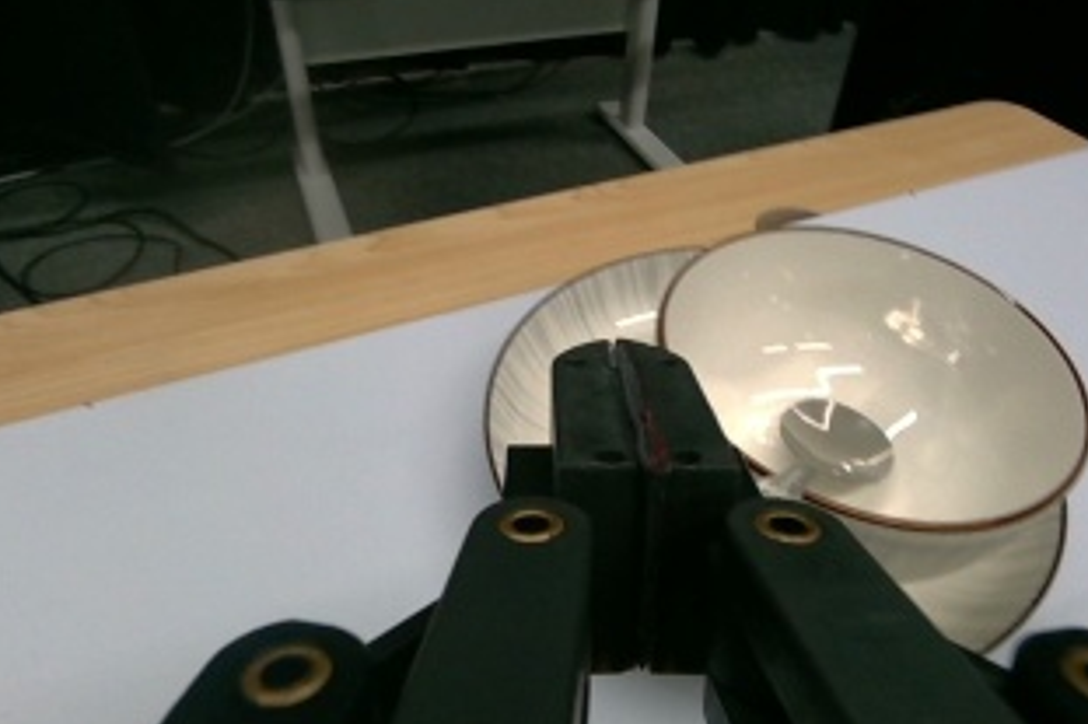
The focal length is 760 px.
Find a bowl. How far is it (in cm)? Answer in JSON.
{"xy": [890, 382], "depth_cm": 24.5}
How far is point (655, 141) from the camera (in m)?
1.777
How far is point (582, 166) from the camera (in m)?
1.727
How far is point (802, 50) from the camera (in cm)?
226.2
